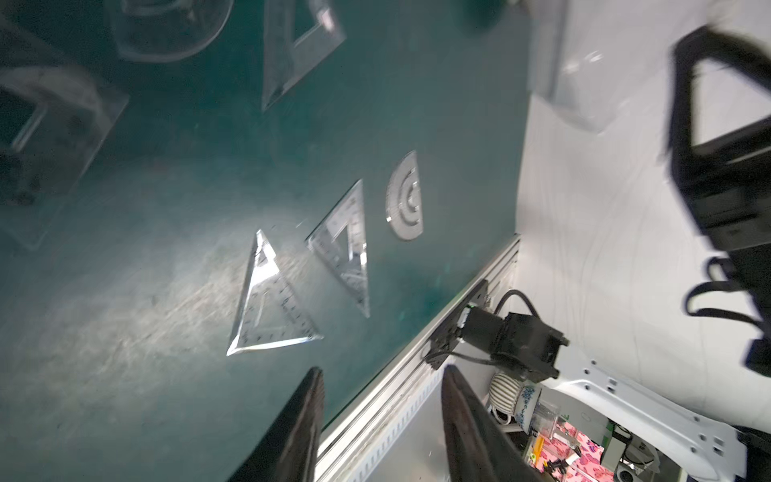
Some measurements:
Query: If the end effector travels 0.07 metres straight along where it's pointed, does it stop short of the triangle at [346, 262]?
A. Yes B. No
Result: A
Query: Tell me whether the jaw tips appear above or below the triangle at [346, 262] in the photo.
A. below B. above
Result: A
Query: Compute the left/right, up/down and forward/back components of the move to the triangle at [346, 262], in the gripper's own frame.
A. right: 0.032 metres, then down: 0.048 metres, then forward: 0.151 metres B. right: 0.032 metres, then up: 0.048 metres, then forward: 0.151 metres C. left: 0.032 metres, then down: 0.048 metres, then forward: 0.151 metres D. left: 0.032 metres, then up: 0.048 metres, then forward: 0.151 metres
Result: C
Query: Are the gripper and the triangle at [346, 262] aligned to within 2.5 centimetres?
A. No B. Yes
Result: A
